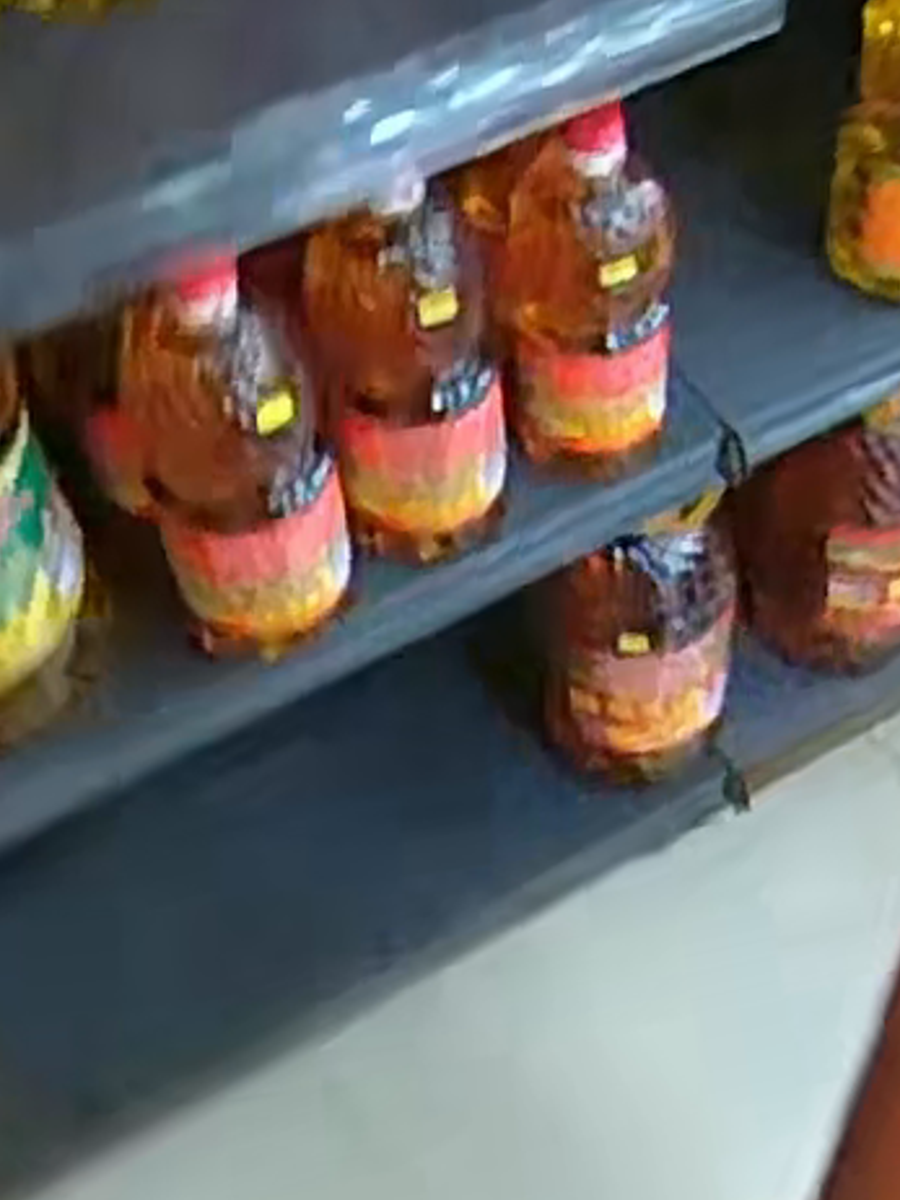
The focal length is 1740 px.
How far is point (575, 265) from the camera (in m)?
0.997
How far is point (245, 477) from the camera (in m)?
0.928
